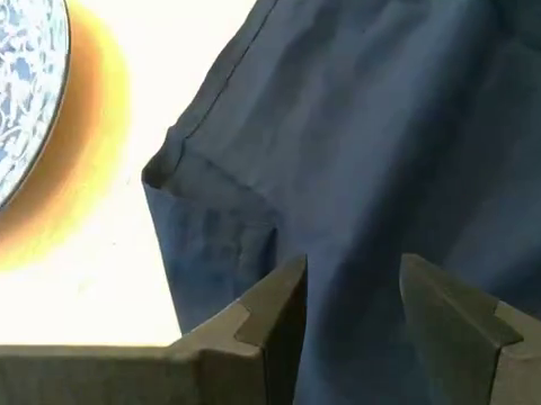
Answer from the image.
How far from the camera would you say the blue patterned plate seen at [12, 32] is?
As far as I can tell, the blue patterned plate is 23.6 cm from the camera.

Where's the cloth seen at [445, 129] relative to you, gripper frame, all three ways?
In the end effector's own frame, reaching the cloth takes a move of 4.4 cm to the right, 3.3 cm up and 6.1 cm forward.

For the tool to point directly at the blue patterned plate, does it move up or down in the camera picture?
For pointing at the blue patterned plate, the required shift in the wrist image is up.

